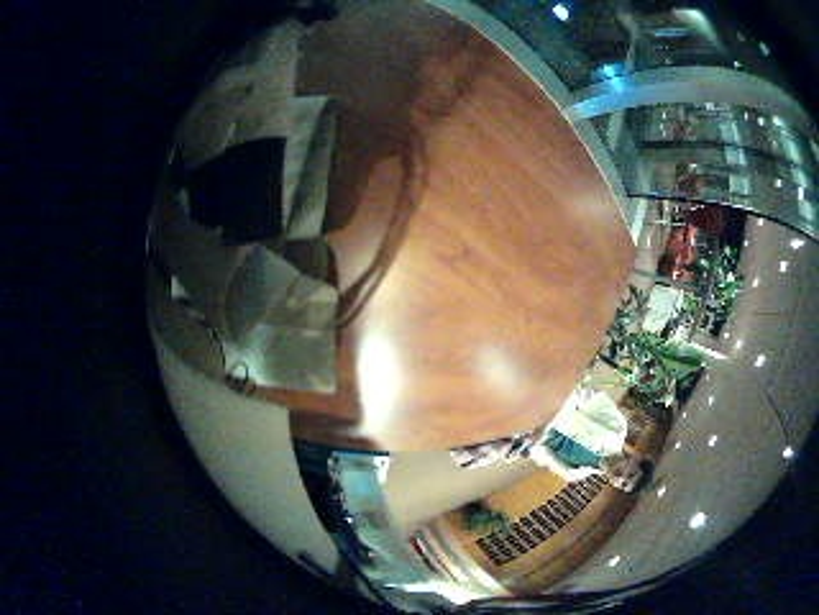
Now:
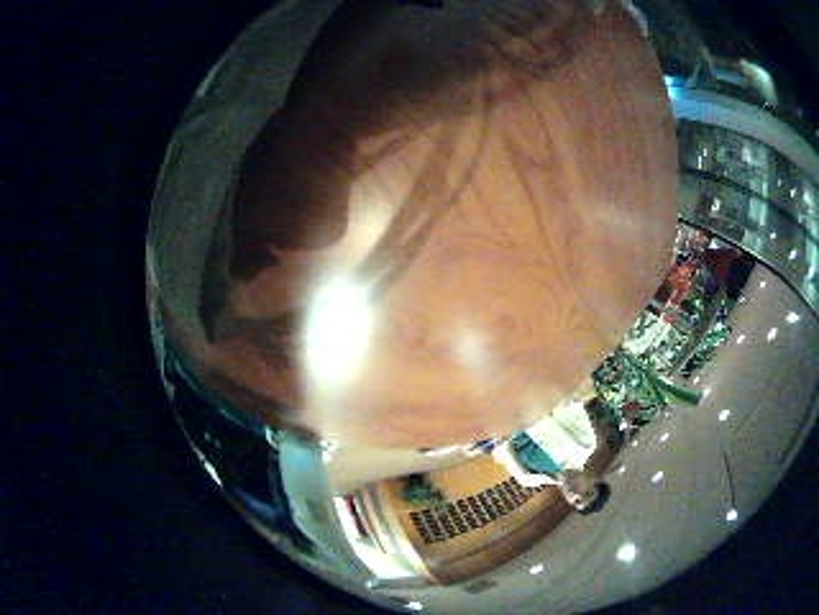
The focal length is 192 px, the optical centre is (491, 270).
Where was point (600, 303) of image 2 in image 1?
[555, 308]
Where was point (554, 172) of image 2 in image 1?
[475, 257]
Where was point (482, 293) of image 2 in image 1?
[457, 327]
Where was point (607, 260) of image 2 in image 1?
[544, 280]
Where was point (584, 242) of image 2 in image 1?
[515, 279]
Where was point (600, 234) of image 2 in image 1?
[526, 270]
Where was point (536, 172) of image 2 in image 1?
[464, 262]
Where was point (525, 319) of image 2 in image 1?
[492, 334]
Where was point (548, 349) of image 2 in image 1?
[524, 350]
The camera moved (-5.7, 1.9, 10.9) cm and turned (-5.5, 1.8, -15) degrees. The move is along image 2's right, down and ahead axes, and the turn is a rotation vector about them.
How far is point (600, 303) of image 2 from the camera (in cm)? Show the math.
Same point in image 1: (555, 308)
Lens distortion: too large to triangulate
Depth ≈ 23.4 cm
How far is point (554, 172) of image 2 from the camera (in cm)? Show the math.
Same point in image 1: (475, 257)
Lens distortion: too large to triangulate
Depth ≈ 10.9 cm
